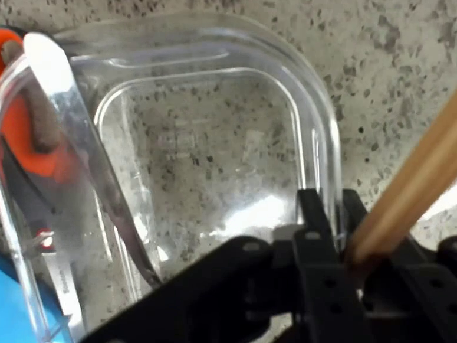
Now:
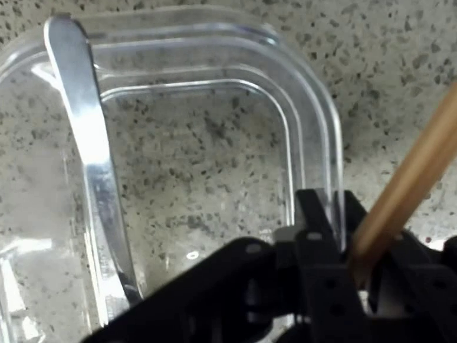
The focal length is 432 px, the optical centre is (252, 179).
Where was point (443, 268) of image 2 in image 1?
on the gripper
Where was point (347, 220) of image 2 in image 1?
on the gripper
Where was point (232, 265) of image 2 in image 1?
on the gripper
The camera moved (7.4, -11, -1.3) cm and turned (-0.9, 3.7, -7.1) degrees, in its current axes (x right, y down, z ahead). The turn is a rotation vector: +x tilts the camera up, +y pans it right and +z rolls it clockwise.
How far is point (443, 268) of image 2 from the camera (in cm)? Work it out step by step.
Match in image 1: it moves with the camera, so can't triangulate
Depth by eye: about 10.5 cm
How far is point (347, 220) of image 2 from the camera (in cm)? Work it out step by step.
Match in image 1: it moves with the camera, so can't triangulate
Depth by eye: about 15.1 cm
